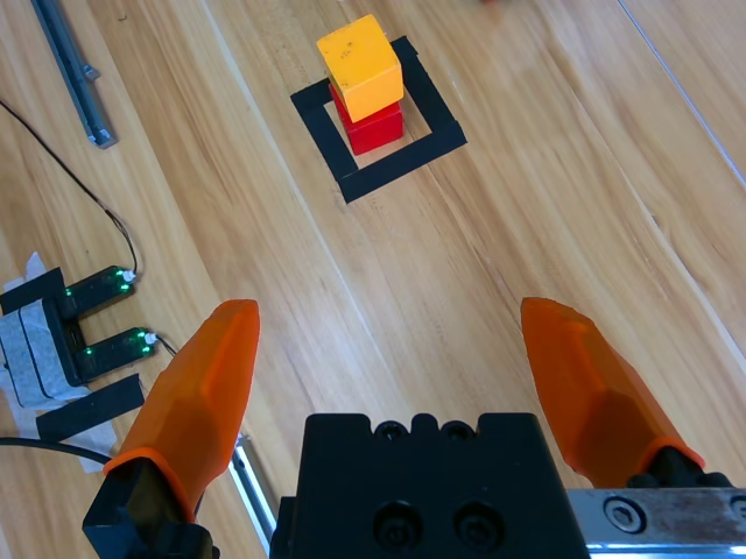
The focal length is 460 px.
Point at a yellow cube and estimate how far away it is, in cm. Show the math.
Position in the image: (358, 55)
Edge pixels: (332, 83), (392, 52)
Size in pixels = sqrt((392 - 332)**2 + (83 - 52)**2) = 68 px
Real size ~ 4.0 cm
Distance = focal length * real size / size in pixels = 460 * 4.0 / 68 = 27.1 cm
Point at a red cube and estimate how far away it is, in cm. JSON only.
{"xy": [379, 128], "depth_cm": 32.2}
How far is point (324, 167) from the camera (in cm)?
35.2
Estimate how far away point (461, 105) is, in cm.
34.8
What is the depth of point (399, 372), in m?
0.33
